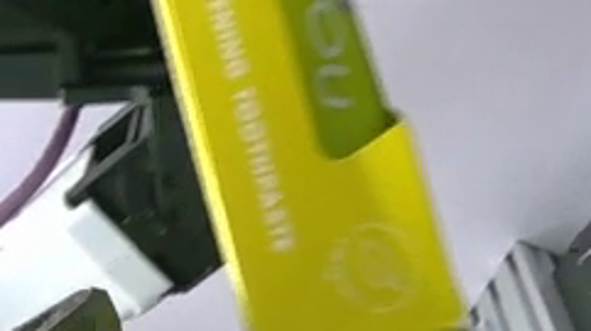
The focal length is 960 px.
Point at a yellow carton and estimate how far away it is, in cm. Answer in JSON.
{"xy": [322, 216], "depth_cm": 13.7}
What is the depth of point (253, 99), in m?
0.140
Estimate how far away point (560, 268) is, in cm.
70.2
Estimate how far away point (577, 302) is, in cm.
65.9
